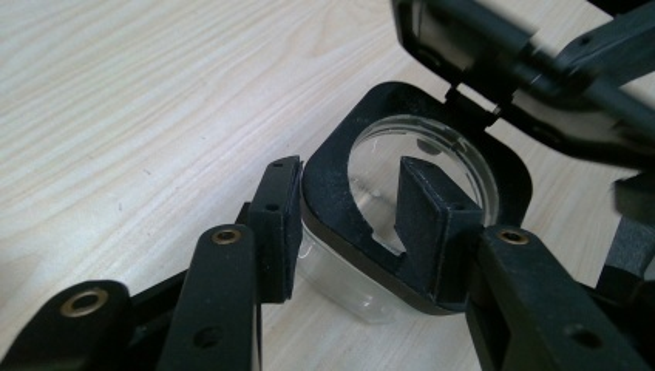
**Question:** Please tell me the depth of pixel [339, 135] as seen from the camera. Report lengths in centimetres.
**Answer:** The camera is 11.9 centimetres from pixel [339, 135].

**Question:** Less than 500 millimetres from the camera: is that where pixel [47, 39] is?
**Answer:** yes

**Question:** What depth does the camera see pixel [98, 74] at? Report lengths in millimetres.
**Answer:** I'd say 207 millimetres.

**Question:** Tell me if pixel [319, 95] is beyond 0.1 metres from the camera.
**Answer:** yes

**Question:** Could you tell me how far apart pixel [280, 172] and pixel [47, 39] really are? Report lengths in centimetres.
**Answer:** The distance is about 21.9 centimetres.

